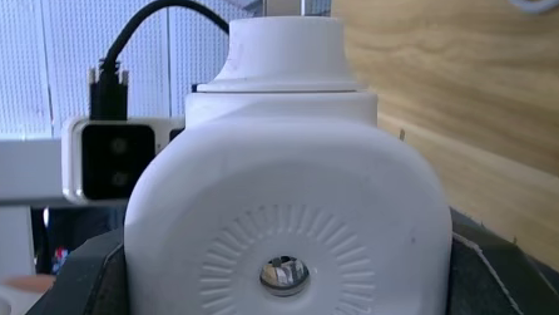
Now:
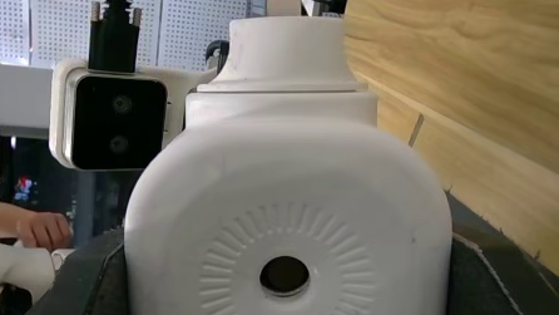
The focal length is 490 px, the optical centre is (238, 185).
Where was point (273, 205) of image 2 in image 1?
moved
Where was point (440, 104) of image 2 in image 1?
[416, 117]
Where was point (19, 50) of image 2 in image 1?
[41, 124]
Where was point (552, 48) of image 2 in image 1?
[496, 51]
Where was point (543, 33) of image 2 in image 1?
[487, 39]
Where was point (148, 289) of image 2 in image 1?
moved
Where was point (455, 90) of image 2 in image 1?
[426, 102]
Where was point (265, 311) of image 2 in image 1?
moved
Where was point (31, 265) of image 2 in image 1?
hidden
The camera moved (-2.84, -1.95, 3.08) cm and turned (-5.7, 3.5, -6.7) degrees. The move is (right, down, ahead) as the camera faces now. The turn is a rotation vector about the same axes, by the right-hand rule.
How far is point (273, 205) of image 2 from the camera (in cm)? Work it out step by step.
Same point in image 1: it moved, so can't triangulate
Depth by eye ≈ 8.0 cm
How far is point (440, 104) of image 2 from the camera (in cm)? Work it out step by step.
Same point in image 1: (416, 117)
Lens distortion: small
Without the rotation = (416, 117) rotated by (5.7, -3.5, 6.7) degrees = (395, 88)
Shift in x = 395 − 440 = -45 px
Pixels from centre = 395 − 238 = 157 px
Depth = (focal length × move right − pixels from centre × move ahead) / shift = (490 × (-2.84) − 157 × 3.08) / (-45) = (-1391.6 − 483.56) / (-45) = -1875.16 / (-45) = 41.7 cm
